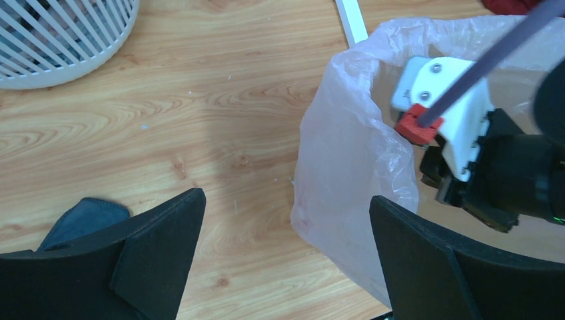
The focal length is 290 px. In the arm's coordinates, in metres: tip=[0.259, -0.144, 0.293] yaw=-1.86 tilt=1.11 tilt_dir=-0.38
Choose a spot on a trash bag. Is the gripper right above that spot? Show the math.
Trash bag: pixel (356, 163)
Spot straight below the gripper: (253, 218)
Error right in the picture ≈ 0.055 m
Error up in the picture ≈ 0.030 m
Picture right, in the arm's axes = (cos(yaw), sin(yaw)) = (cos(-1.86), sin(-1.86)) = (-0.285, -0.958)
Picture up, in the arm's axes = (-sin(yaw), cos(yaw)) = (0.958, -0.285)
Move = error right × picture right + error up × picture up = 0.055 × (-0.285, -0.958) + 0.030 × (0.958, -0.285) = (0.013, -0.061) m
Target = tip + move = (0.259, -0.144) + (0.013, -0.061) = (0.272, -0.205) m
Distance to move = √(0.013² + (-0.061)²) = 0.062 m
Lined up (within 0.02 m)? 0.062 ≥ 0.02, so no
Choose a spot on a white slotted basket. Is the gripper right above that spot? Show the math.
White slotted basket: pixel (61, 35)
Spot straight below the gripper: (253, 218)
Error right in the picture ≈ -0.216 m
Error up in the picture ≈ 0.178 m
Picture right, in the arm's axes = (cos(yaw), sin(yaw)) = (cos(-1.86), sin(-1.86)) = (-0.285, -0.958)
Picture up, in the arm's axes = (-sin(yaw), cos(yaw)) = (0.958, -0.285)
Move = error right × picture right + error up × picture up = -0.216 × (-0.285, -0.958) + 0.178 × (0.958, -0.285) = (0.232, 0.156) m
Target = tip + move = (0.259, -0.144) + (0.232, 0.156) = (0.491, 0.012) m
Distance to move = √(0.232² + 0.156²) = 0.280 m
Lined up (within 0.02 m)? 0.280 ≥ 0.02, so no
